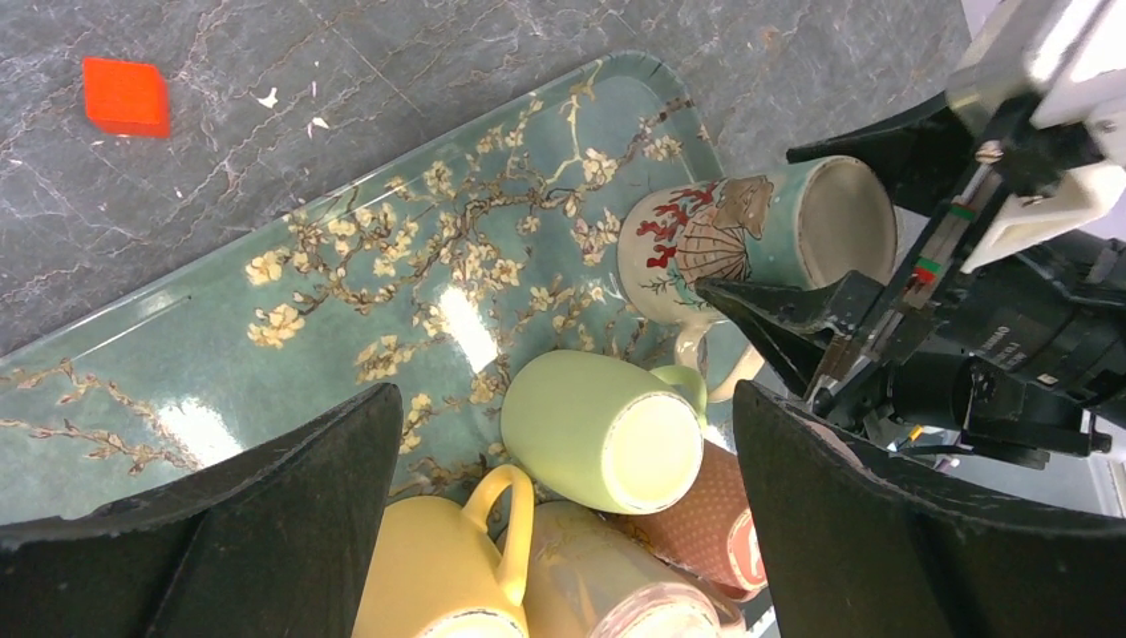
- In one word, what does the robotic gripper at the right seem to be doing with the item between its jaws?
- Grasping
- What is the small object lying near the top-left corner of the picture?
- A red block
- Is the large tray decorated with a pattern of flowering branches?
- Yes, it is.
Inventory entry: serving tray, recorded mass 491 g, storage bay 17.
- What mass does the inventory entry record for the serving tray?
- The recorded mass of the serving tray is 491 g.
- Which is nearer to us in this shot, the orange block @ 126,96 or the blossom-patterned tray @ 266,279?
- the orange block
